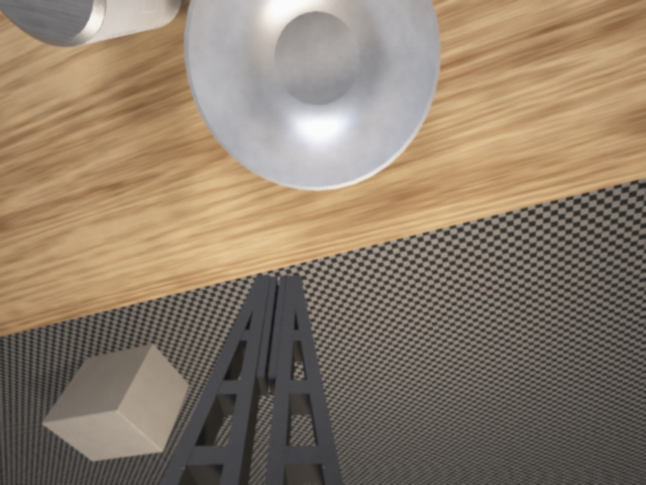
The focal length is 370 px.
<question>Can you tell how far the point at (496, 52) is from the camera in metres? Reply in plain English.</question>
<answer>From where the picture was taken, the point at (496, 52) is about 0.306 m away.</answer>
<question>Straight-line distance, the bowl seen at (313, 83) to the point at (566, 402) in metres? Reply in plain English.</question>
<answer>As the crow flies, the bowl seen at (313, 83) to the point at (566, 402) is 1.974 m.</answer>
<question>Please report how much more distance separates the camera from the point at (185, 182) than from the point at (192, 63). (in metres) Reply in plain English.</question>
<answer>The front-to-back separation from the point at (192, 63) back to the point at (185, 182) is 0.125 m.</answer>
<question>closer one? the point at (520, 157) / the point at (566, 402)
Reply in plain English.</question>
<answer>The point at (520, 157) and the point at (566, 402) differ in depth, and the closer of them is the point at (520, 157).</answer>
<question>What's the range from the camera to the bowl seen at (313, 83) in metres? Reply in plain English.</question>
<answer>As far as I can tell, the bowl seen at (313, 83) is 0.323 m from the camera.</answer>
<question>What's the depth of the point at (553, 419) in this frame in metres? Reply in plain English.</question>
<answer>The estimated depth of the point at (553, 419) from the camera is 1.778 m.</answer>
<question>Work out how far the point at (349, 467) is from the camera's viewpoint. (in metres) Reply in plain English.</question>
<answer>In camera coordinates, the point at (349, 467) has a depth of 2.148 m.</answer>
